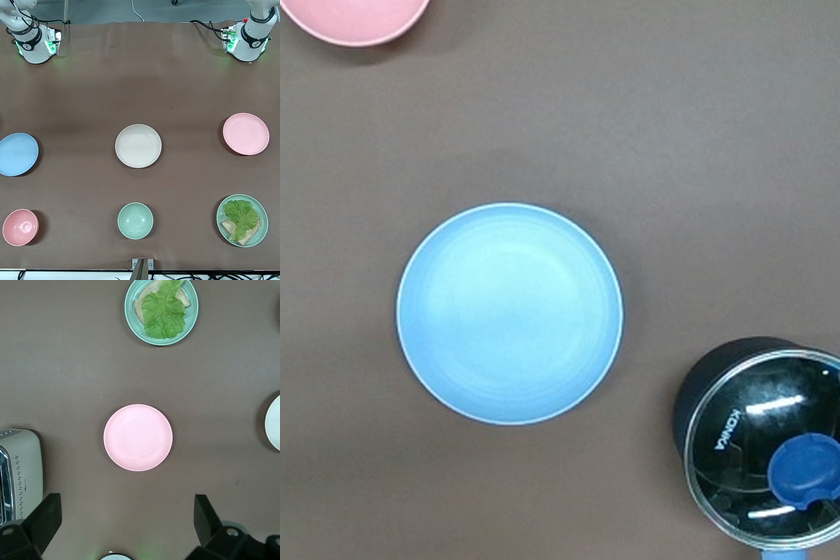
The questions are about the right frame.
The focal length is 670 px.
Looking at the pale blue plate at pixel x=511, y=314, how wide is it?
0.202 meters
Please report the distance between the lens and the pale blue plate at pixel x=511, y=314.
0.615 meters
